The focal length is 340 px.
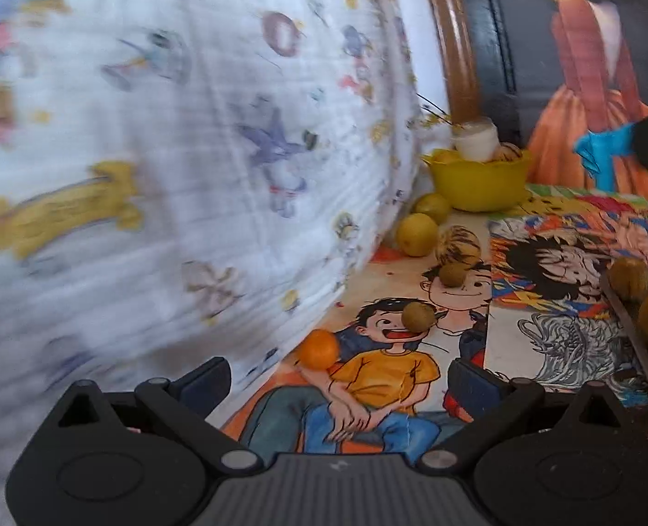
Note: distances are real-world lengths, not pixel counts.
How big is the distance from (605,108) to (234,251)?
39.75 inches

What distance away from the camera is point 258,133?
0.175 m

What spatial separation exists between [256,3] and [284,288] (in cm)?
17.8

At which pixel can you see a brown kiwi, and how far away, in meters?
[419,317], 0.272 meters

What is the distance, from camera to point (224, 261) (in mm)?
161

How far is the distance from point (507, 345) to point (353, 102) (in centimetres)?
23.5

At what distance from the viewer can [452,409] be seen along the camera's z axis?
0.193m

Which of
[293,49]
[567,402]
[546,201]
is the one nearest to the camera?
[567,402]

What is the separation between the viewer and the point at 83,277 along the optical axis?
0.101 m

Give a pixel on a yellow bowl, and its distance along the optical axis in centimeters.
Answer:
[481, 179], 48.6 centimeters

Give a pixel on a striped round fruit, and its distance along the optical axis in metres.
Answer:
[458, 243], 0.346 metres

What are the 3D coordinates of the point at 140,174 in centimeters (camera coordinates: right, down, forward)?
(-7.3, -3.6, 11.9)

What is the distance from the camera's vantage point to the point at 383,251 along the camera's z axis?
431mm

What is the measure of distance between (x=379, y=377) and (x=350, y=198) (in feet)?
0.459

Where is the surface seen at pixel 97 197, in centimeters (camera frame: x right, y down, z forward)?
(-8.3, -2.5, 10.4)

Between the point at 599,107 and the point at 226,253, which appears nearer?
the point at 226,253

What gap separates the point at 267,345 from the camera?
0.197 meters

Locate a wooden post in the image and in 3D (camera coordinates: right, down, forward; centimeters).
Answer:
(451, 41), at (25.8, -46.6, 56.8)

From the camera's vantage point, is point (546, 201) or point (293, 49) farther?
point (546, 201)

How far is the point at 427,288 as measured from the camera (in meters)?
0.350

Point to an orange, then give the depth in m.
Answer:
(320, 349), 0.248 m

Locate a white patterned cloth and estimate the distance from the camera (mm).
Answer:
(175, 142), 132 mm

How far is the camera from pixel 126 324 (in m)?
0.118
